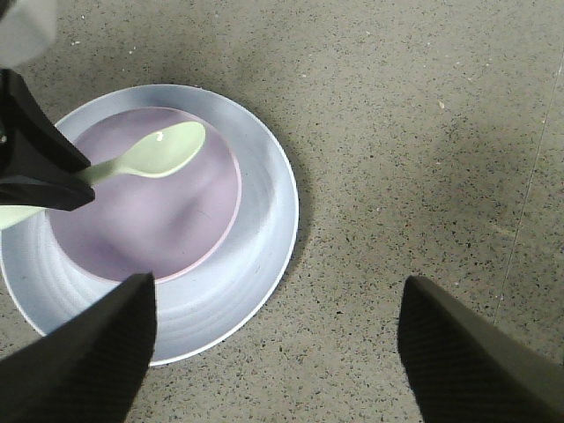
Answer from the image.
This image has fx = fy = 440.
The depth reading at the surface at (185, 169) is 35 cm.
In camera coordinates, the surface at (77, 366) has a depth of 7 cm.
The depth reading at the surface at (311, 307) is 33 cm.
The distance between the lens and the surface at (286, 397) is 30 cm.
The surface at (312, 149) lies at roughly 38 cm from the camera.
